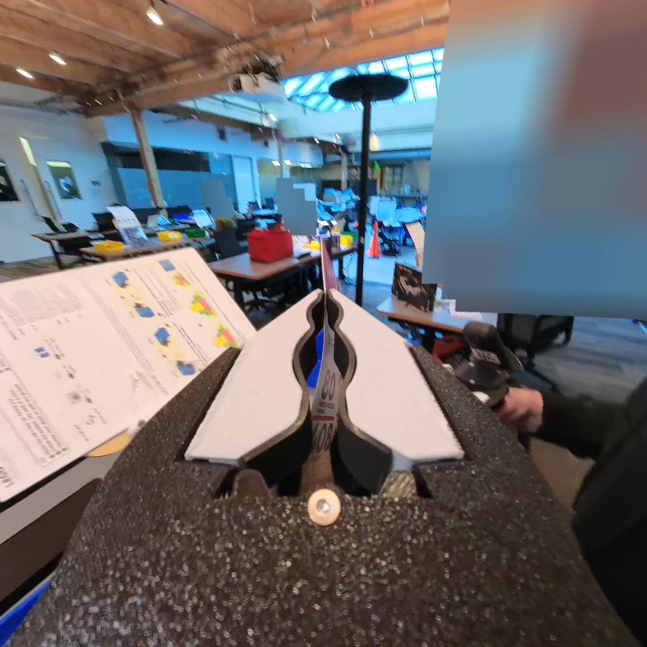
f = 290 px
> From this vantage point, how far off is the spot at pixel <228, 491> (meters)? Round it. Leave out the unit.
0.06
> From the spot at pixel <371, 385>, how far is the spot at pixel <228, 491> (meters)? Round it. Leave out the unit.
0.04
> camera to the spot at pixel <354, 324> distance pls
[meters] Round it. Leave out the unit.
0.11
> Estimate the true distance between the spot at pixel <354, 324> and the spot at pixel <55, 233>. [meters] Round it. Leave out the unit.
6.75
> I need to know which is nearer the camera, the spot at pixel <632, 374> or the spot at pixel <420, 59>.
spot at pixel <632, 374>
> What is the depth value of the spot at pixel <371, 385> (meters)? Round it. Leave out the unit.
0.08
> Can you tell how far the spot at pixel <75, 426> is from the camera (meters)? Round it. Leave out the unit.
0.41
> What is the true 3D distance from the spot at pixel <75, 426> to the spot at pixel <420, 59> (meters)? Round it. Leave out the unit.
6.81
